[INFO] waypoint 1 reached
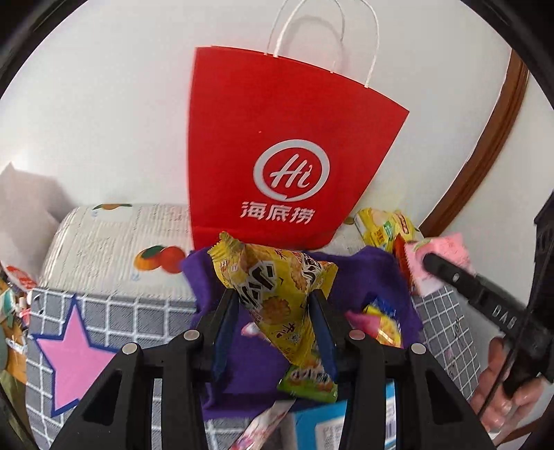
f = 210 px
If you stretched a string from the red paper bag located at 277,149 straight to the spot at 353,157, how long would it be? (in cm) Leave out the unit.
8.8

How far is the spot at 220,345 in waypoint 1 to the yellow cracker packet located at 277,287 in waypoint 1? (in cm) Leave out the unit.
4.3

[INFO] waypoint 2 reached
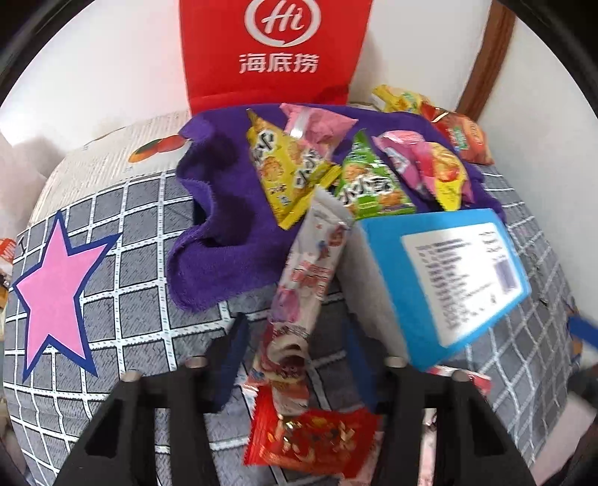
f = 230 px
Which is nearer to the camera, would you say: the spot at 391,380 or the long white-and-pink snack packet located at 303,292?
spot at 391,380

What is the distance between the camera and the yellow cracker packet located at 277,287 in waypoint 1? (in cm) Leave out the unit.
10.7

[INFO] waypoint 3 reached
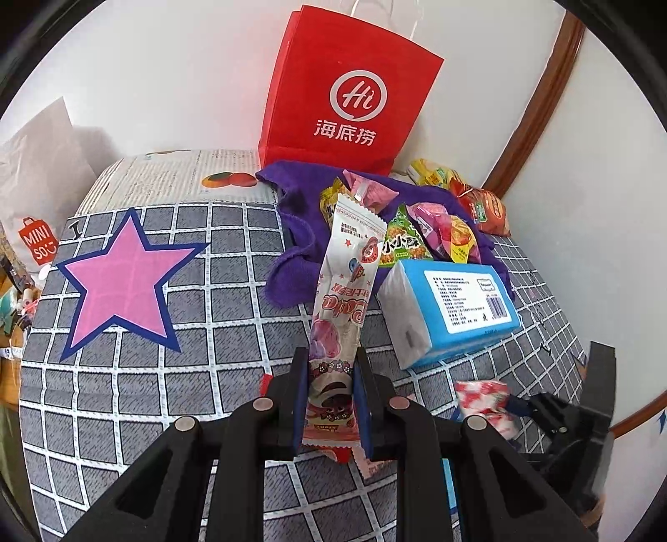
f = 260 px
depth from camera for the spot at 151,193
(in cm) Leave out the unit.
27.1

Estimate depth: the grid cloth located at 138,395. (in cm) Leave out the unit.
14.0

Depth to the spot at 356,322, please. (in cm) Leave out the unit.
11.3

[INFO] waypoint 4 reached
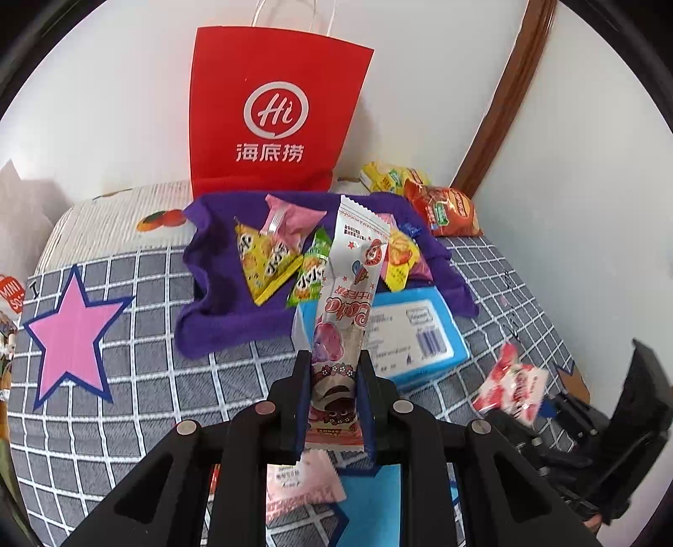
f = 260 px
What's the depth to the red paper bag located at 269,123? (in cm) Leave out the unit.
27.8

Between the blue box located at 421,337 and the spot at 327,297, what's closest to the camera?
spot at 327,297

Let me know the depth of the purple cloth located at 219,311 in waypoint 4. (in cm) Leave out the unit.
21.9

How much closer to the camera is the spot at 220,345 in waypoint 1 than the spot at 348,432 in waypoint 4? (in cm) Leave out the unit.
3.8

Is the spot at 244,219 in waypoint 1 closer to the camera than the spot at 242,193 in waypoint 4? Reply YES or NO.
YES

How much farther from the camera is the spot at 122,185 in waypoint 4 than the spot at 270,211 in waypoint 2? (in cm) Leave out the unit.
14.2

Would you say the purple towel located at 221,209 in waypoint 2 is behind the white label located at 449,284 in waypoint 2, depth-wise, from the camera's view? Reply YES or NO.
YES

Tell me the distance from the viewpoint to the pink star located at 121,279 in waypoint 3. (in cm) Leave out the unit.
18.9

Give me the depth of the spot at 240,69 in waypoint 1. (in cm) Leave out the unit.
12.9

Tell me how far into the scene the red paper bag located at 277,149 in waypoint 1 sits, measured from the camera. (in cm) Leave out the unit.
19.8

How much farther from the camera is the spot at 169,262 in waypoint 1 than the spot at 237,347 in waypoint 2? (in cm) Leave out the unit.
19.0

